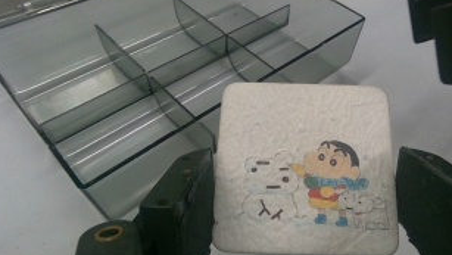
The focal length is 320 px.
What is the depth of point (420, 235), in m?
0.08
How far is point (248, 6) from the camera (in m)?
0.28
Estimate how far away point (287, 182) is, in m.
0.09
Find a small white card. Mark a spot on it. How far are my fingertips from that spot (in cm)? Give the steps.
Where the fingertips would meet: at (299, 187), depth ≈ 11.4 cm
Small white card: at (305, 196), depth ≈ 9.0 cm
Forward = object depth - fingertip depth = 9.0 - 11.4 = -2.4 cm
Right of the fingertips ≈ 0.0 cm
Down from the fingertips ≈ 0.1 cm
Total distance = √(forward² + right² + down²) = √((-2.4)² + 0.0² + 0.1²) = 2.4 cm
